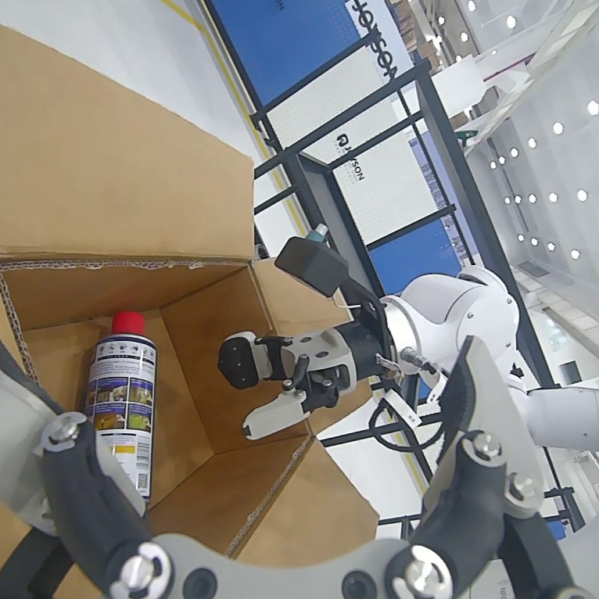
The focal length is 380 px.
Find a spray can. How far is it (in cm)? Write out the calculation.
Position in the image: (120, 402)
Edge pixels: (85, 403), (153, 405)
Size in the image = sqrt((153 - 85)^2 + (405 - 403)^2) = 68 px
Physical size ≈ 6.0 cm
Depth = focal length * physical size / size in the image = 380 * 6.0 / 68 = 33.5 cm
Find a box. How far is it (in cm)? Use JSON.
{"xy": [112, 206], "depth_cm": 25.6}
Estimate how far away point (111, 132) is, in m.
0.25
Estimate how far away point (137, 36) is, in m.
1.97
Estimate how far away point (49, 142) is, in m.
0.21
